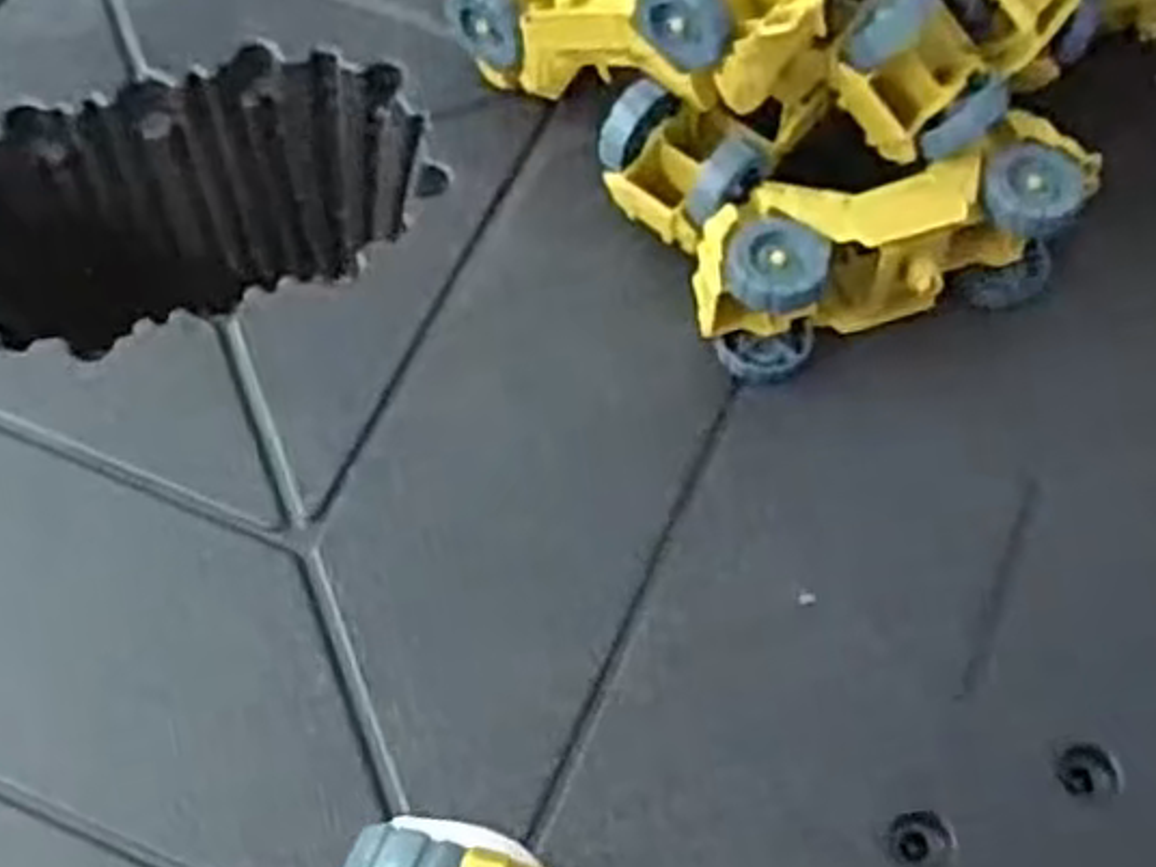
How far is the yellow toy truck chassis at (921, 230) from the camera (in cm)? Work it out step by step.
Edges: (695, 309), (1101, 165)
Actual size: about 17.9 cm
Size in the image = sqrt((1101 - 695)^2 + (309 - 165)^2) = 431 px
Focal length: about 1380 px
Depth = focal length * actual size / size in the image = 1380 * 17.9 / 431 = 57.3 cm
